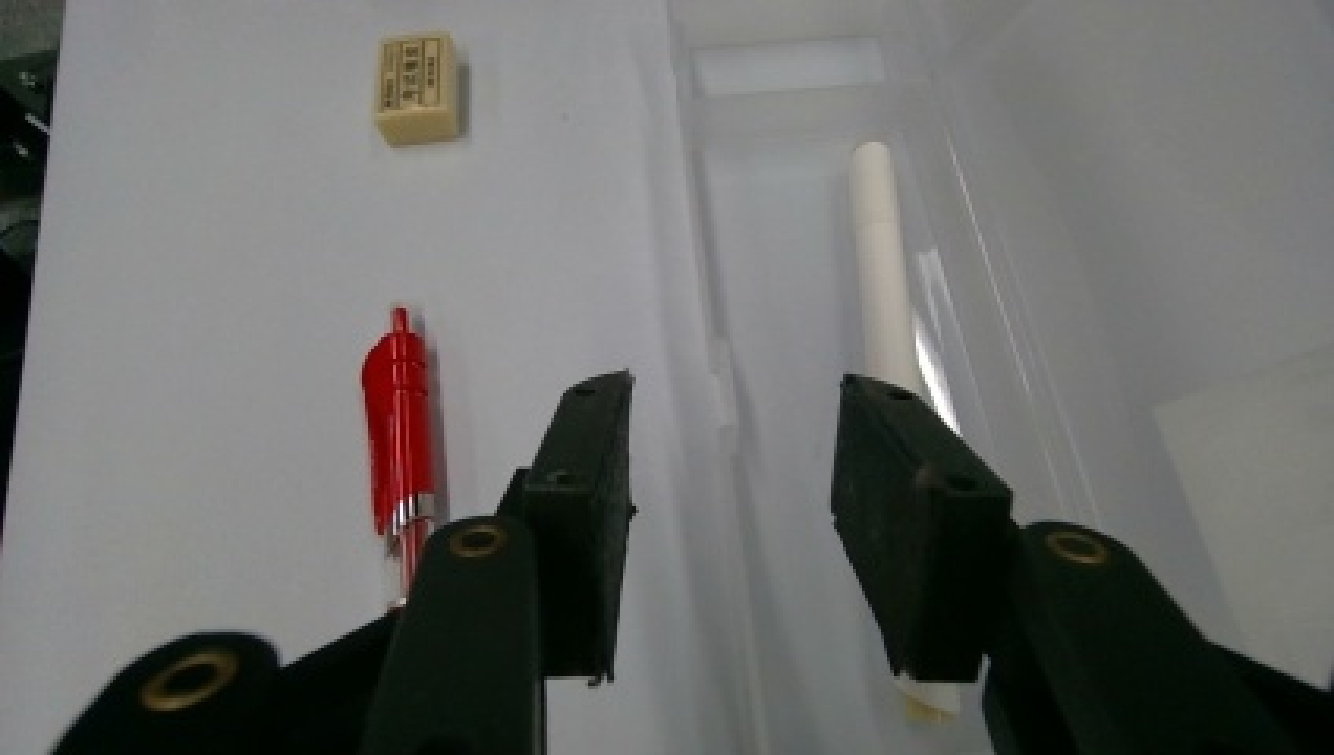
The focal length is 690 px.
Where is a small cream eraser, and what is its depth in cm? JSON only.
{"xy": [420, 67], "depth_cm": 20.7}
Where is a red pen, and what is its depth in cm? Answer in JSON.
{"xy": [394, 385], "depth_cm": 17.0}
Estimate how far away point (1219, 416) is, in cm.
12.4
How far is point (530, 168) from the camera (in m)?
0.207
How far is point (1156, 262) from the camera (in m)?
0.188
